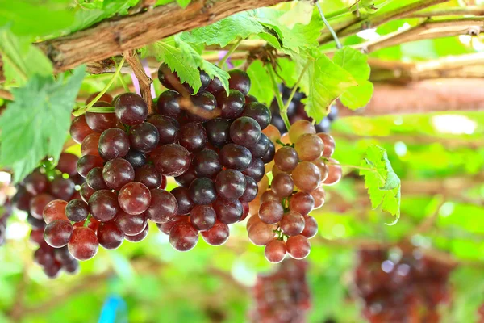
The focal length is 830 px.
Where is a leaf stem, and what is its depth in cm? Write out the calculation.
Position in the image: (278, 96)
Edge pixels: (269, 63), (288, 130)
Size in pixels = √((288 - 269)² + (130 - 63)²) = 70 px
Real size ≈ 5.5 cm
Distance = focal length · real size / size in pixels = 830 · 5.5 / 70 = 65.2 cm
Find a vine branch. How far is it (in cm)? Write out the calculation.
Position in the image: (140, 77)
Edge pixels: (130, 50), (152, 111)
Size in pixels = √((152 - 130)² + (111 - 50)²) = 65 px
Real size ≈ 4.3 cm
Distance = focal length · real size / size in pixels = 830 · 4.3 / 65 = 54.9 cm
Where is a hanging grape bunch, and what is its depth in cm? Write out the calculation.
Position in the image: (156, 153)
Edge pixels: (43, 234), (269, 111)
Size in pixels = √((269 - 43)² + (234 - 111)²) = 257 px
Real size ≈ 16.9 cm
Distance = focal length · real size / size in pixels = 830 · 16.9 / 257 = 54.6 cm
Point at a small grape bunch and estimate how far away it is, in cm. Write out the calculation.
Position in the image: (294, 191)
Edge pixels: (271, 261), (311, 123)
Size in pixels = √((311 - 271)² + (261 - 123)²) = 144 px
Real size ≈ 10.2 cm
Distance = focal length · real size / size in pixels = 830 · 10.2 / 144 = 58.8 cm
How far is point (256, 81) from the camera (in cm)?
70.7
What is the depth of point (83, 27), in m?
0.49
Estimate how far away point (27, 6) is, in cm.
43.5
